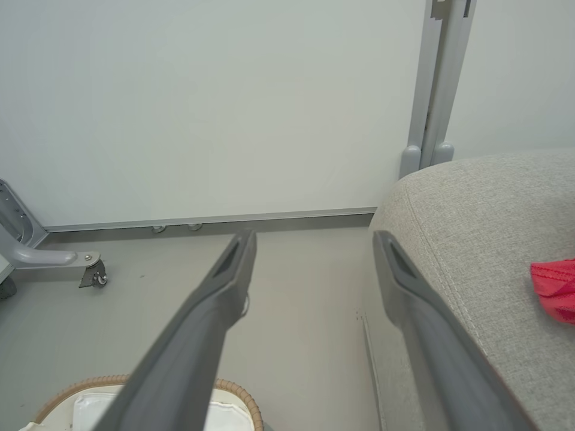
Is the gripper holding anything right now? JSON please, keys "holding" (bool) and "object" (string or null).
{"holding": false, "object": null}
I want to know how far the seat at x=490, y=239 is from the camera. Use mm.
243 mm
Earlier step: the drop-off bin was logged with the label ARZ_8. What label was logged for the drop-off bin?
ARZ_8
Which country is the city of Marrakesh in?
Morocco
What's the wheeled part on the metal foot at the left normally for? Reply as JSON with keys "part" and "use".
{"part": "caster", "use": "lets the stand or frame roll across the floor"}
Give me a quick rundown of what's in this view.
Two grey gripper fingers point out over a plain grey floor, with large white panels in grey frames behind and a caster on a metal foot at the left. On the right is a light grey fabric-covered piece of furniture with something red on it. A basket with a woven rim and pale lining is partly in view at the bottom left.
